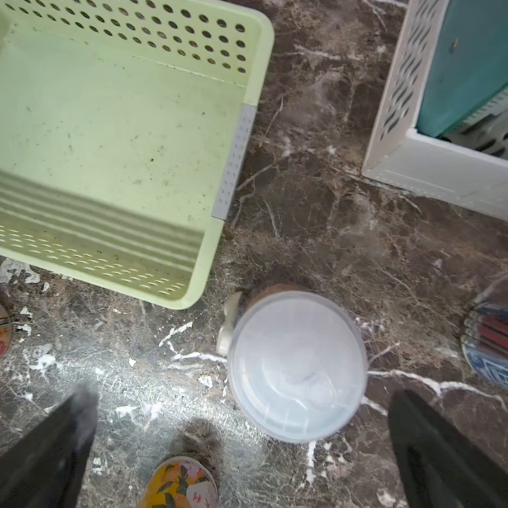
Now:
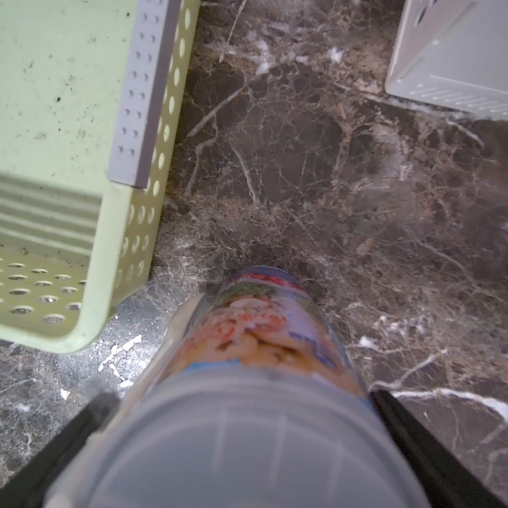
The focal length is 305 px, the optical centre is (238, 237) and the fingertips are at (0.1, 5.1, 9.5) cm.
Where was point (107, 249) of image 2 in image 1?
[208, 253]
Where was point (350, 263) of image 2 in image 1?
[337, 280]
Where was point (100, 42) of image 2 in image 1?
[183, 127]
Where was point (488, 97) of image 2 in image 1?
[420, 185]
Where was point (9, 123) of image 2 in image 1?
[117, 172]
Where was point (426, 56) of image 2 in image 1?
[382, 161]
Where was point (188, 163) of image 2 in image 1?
[234, 207]
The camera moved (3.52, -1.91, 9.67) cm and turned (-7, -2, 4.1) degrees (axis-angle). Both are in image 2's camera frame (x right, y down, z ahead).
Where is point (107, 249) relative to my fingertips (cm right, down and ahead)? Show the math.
In image 1: (208, 253)
Lens distortion: small
Without the rotation = (208, 253) rotated by (7, 2, -4.1) degrees = (219, 217)
Shift in x = 219 - 107 = 112 px
Pixels from centre = 219 - 238 = -19 px
Depth = (focal length * move right - pixels from centre * move ahead) / shift = (305 * 3.52 - (-19) * 9.67) / 112 = (1073.6 - (-183.73)) / 112 = 1257.33 / 112 = 11.2 cm
Right of the camera = (x - centre x) * depth / focal length = (107 - 238) * 11.2 / 305 = -4.8 cm
Down from the camera = (y - centre y) * depth / focal length = (249 - 237) * 11.2 / 305 = 0.4 cm
From the fingertips = (right, down, depth) - fingertips = (-4.8, 0.4, 11.2) - (0.1, 5.1, 9.5) = (-4.9, -4.7, 1.7) cm
Is that point where the fingertips would close? no
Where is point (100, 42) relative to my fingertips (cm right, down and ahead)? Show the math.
In image 1: (183, 127)
Lens distortion: small
Without the rotation = (183, 127) rotated by (7, 2, -4.1) degrees = (182, 88)
Shift in x = 182 - 100 = 82 px
Pixels from centre = 182 - 238 = -56 px
Depth = (focal length * move right - pixels from centre * move ahead) / shift = (305 * 3.52 - (-56) * 9.67) / 82 = (1073.6 - (-541.52)) / 82 = 1615.12 / 82 = 19.7 cm
Right of the camera ≈ -8.9 cm
Down from the camera ≈ -11.8 cm
From the fingertips = (right, down, depth) - fingertips = (-8.9, -11.8, 19.7) - (0.1, 5.1, 9.5) = (-9.0, -16.9, 10.2) cm
Is that point where the fingertips would close? no
